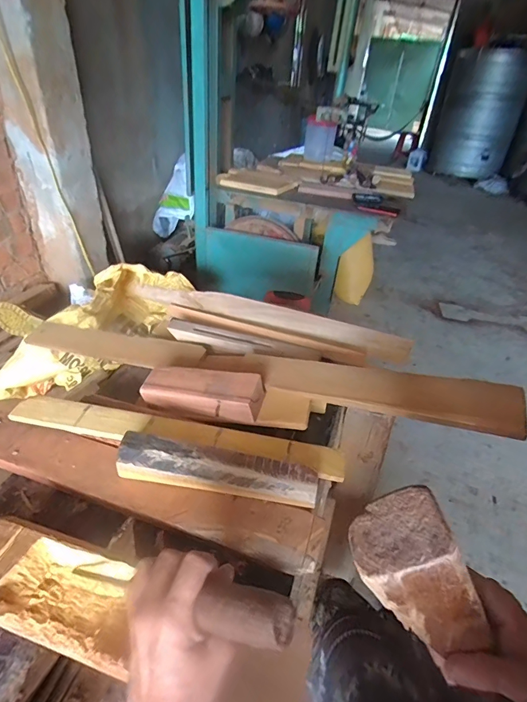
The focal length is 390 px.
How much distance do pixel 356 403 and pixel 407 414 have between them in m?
0.068

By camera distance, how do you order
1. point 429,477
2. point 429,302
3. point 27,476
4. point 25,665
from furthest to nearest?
point 429,302 > point 429,477 > point 27,476 > point 25,665

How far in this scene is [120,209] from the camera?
230.0 centimetres

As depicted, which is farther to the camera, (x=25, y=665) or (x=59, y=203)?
(x=59, y=203)

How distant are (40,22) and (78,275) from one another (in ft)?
2.722

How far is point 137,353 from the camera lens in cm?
70.4

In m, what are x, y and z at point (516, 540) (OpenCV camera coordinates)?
(0.803, 0.601, 1.236)

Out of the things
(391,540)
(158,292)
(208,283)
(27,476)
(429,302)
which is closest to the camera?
(391,540)

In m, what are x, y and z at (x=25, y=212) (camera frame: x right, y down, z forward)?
(-0.937, -0.545, 1.533)

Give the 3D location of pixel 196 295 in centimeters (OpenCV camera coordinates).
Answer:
(-13.8, -11.4, 80.0)

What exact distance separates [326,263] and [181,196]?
1.038 m

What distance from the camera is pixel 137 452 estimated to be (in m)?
0.480

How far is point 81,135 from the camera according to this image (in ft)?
4.836

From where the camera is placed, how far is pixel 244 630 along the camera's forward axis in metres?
0.257

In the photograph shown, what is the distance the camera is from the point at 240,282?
1.935 m

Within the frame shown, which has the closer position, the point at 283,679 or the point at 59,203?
the point at 283,679

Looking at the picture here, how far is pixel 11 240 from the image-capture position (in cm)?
150.7

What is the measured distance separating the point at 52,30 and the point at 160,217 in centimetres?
118.0

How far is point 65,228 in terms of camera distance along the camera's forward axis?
1.534 metres

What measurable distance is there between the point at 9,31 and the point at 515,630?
1755 millimetres

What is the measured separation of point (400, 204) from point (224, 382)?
1265 mm

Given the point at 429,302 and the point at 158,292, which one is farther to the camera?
the point at 429,302

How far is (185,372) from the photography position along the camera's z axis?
596 mm
